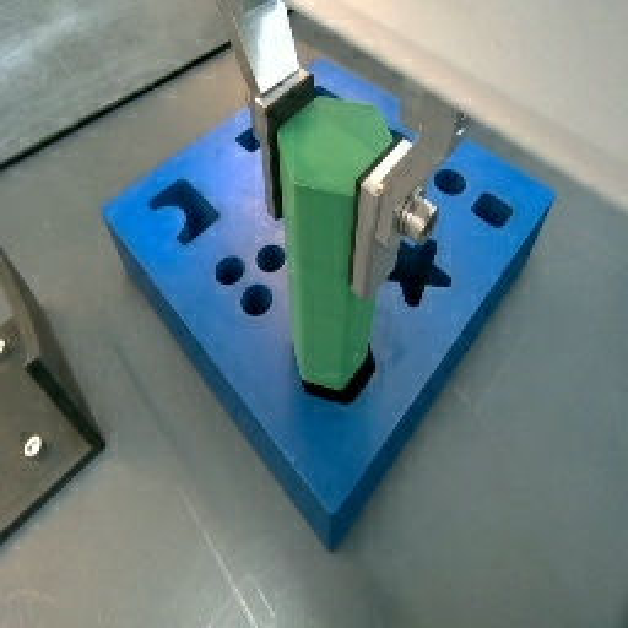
the blue plastic block at 234,369 range from camera:
205 mm
the blue plastic block at 234,369 / the point at 464,455 distance:
142 mm
distance the point at 310,371 to the point at 177,536:
109 mm
the point at 518,432 camera range:
234 mm
